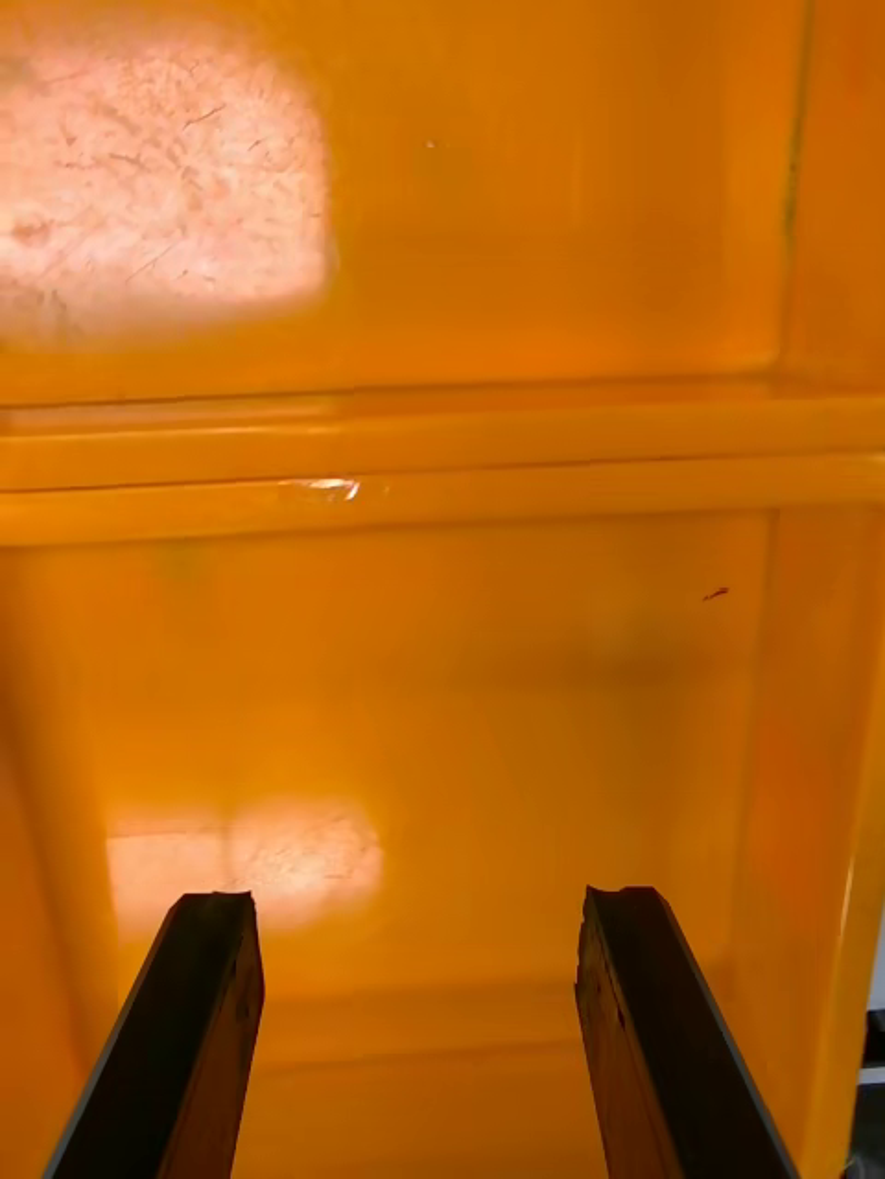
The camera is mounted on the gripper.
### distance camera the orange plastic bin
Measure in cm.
20

